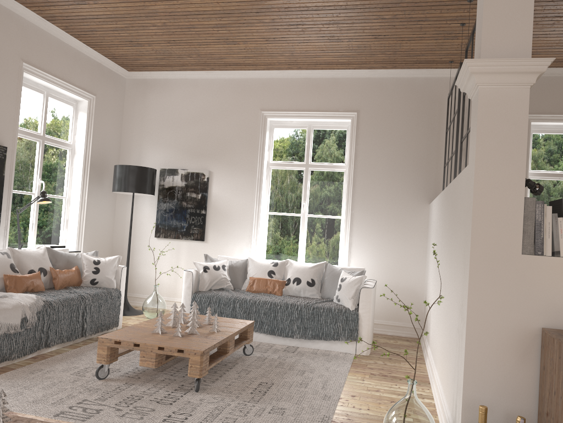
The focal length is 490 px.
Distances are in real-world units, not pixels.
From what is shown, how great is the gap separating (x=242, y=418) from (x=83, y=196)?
3.99 meters

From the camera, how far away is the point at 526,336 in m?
2.28

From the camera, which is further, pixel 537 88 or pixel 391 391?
pixel 537 88

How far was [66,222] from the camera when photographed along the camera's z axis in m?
5.86

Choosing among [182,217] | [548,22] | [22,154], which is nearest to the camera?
[548,22]

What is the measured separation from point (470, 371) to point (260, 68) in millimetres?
4618

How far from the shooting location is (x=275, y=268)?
5300 millimetres

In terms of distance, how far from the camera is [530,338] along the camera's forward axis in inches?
89.7

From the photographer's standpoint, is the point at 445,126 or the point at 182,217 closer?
the point at 445,126

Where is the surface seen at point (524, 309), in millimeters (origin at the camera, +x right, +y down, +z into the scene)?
(1144, 459, 2292)

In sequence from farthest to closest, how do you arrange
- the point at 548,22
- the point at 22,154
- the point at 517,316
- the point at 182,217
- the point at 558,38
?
1. the point at 182,217
2. the point at 22,154
3. the point at 558,38
4. the point at 548,22
5. the point at 517,316

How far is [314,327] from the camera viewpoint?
467 cm

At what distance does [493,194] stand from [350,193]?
351 centimetres

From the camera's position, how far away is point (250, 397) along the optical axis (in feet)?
10.5

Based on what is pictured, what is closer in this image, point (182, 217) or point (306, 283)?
point (306, 283)

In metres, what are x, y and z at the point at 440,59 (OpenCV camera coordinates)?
(1.73, -1.66, 5.31)

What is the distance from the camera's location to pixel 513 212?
7.63ft

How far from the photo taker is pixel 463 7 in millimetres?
4118

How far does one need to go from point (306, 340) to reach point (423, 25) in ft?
10.3

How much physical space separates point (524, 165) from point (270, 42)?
349 cm

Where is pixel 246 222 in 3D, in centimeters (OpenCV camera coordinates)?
(-44, 13, 612)

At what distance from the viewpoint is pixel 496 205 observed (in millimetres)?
2344

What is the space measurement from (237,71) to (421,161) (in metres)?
2.53
